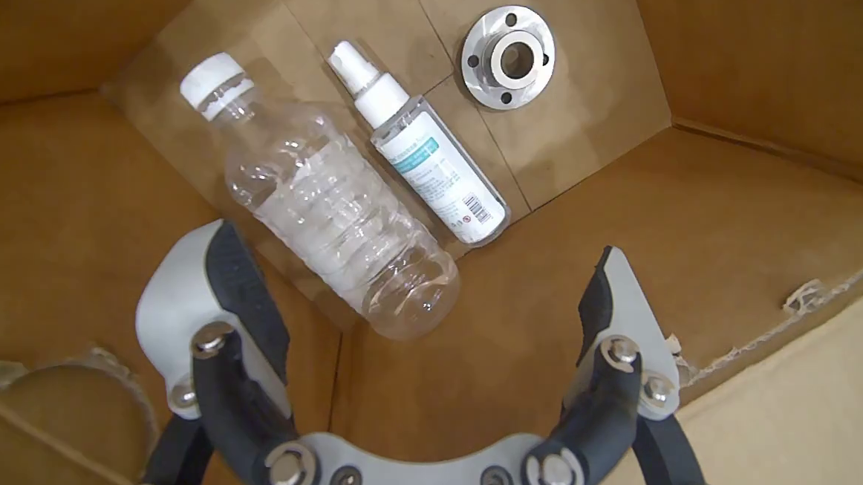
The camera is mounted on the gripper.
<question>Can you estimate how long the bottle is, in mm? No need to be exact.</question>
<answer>193 millimetres.</answer>
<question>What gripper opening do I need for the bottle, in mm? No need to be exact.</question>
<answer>67 millimetres.</answer>
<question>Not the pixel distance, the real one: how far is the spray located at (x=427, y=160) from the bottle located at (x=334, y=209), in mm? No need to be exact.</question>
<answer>59 millimetres.</answer>
